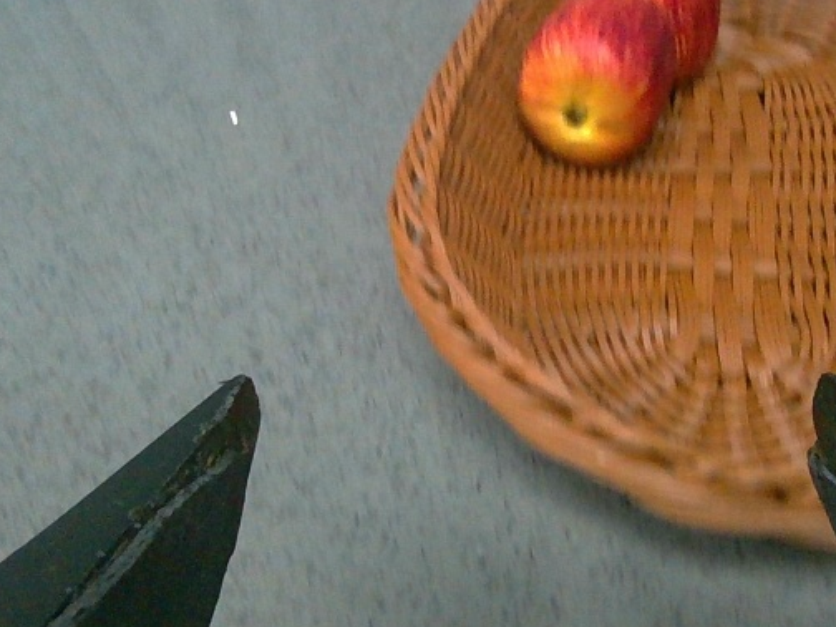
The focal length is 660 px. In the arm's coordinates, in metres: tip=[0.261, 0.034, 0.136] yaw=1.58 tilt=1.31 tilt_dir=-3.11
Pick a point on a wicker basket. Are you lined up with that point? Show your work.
Wicker basket: at (649, 312)
Spot straight below the gripper: (520, 623)
Offset right in the image ≈ 0.052 m
Offset up in the image ≈ 0.098 m
Image right, in the arm's axes = (cos(yaw), sin(yaw)) = (cos(1.58), sin(1.58)) = (-0.009, 1.000)
Image up, in the arm's axes = (-sin(yaw), cos(yaw)) = (-1.000, -0.009)
Move = offset right · image right + offset up · image up = 0.052 · (-0.009, 1.000) + 0.098 · (-1.000, -0.009) = (-0.098, 0.051) m
Target = tip + move = (0.261, 0.034) + (-0.098, 0.051) = (0.163, 0.085) m
Length of the move = √((-0.098)² + 0.051²) = 0.110 m
Lined up (within 0.02 m)? 0.110 ≥ 0.02, so no
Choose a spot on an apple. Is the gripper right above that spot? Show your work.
Apple: at (601, 55)
Spot straight below the gripper: (520, 623)
Offset right in the image ≈ 0.040 m
Offset up in the image ≈ 0.176 m
Image right, in the arm's axes = (cos(yaw), sin(yaw)) = (cos(1.58), sin(1.58)) = (-0.009, 1.000)
Image up, in the arm's axes = (-sin(yaw), cos(yaw)) = (-1.000, -0.009)
Move = offset right · image right + offset up · image up = 0.040 · (-0.009, 1.000) + 0.176 · (-1.000, -0.009) = (-0.176, 0.038) m
Target = tip + move = (0.261, 0.034) + (-0.176, 0.038) = (0.085, 0.072) m
Length of the move = √((-0.176)² + 0.038²) = 0.180 m
Lined up (within 0.02 m)? 0.180 ≥ 0.02, so no
